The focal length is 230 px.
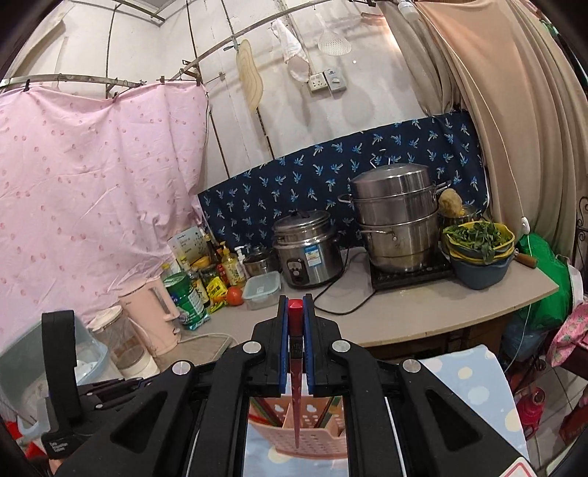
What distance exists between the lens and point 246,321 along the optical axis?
76.7cm

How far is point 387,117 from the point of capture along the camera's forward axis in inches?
35.66

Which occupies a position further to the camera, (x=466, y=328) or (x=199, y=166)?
(x=199, y=166)

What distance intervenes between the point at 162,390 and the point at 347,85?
122.0 cm

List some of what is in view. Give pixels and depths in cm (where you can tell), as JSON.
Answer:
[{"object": "pink perforated plastic utensil holder", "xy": [312, 437], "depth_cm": 24.2}, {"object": "slender red chopstick", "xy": [296, 389]}]

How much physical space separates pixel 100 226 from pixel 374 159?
3.691ft

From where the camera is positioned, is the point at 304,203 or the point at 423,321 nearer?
the point at 423,321

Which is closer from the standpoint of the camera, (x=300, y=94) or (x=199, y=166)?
(x=300, y=94)

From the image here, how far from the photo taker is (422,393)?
51mm

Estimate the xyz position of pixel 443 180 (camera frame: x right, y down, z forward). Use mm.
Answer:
(643, -288, 807)

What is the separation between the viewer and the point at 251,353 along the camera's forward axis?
7.4cm

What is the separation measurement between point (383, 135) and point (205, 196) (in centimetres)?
95.5

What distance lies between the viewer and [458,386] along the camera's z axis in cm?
30.4

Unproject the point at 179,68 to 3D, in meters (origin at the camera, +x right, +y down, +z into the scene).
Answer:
(-0.655, -1.003, 0.857)

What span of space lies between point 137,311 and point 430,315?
858 mm

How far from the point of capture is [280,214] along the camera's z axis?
3.616 feet

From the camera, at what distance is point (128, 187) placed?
2.492ft

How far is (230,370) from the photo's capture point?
64mm
